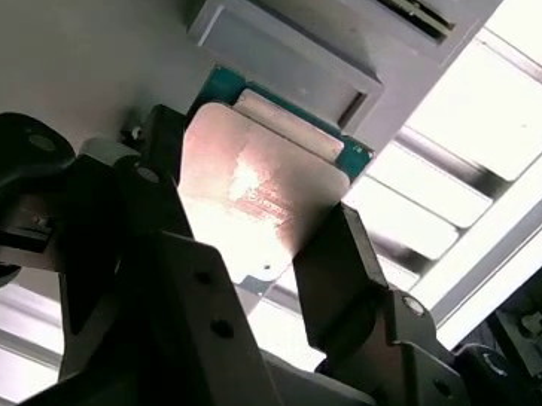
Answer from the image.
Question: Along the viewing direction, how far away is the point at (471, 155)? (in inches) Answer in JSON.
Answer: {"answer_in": 8.3}

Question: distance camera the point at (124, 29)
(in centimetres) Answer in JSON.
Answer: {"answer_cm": 17.3}

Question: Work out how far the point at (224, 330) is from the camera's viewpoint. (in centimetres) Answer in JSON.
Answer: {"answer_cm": 8.0}

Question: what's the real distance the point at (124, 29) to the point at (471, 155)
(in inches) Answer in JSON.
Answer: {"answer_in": 4.9}

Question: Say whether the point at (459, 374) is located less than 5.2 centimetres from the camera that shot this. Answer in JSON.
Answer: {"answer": false}

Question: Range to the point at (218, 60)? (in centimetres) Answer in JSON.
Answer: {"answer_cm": 17.8}

